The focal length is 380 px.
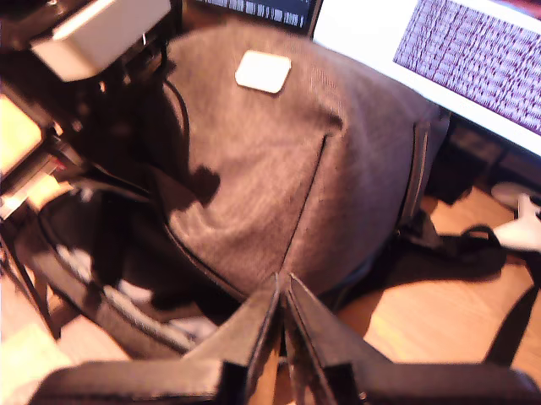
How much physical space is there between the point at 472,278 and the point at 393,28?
15.31 inches

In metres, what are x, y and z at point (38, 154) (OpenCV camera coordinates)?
(-0.136, -0.029, 0.220)

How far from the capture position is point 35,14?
165 mm

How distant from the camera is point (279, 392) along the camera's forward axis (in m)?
0.36

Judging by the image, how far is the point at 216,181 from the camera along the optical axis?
0.28 m

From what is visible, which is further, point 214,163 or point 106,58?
point 214,163

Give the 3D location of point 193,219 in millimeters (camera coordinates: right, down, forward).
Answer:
(-57, 10, 263)

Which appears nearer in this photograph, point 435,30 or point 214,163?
point 214,163

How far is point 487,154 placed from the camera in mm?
700

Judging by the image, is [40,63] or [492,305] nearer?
[40,63]

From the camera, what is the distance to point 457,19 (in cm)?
53.4

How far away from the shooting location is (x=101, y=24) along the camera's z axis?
0.523 feet

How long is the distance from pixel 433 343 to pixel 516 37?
403mm

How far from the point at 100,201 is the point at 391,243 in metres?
0.37

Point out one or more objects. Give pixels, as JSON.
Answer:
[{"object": "grey Google backpack", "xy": [296, 161]}, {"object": "pale rectangular tag", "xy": [263, 71]}]

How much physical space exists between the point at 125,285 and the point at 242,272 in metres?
0.12

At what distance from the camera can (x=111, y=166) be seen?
0.24m

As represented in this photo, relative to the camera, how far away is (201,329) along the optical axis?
0.30m
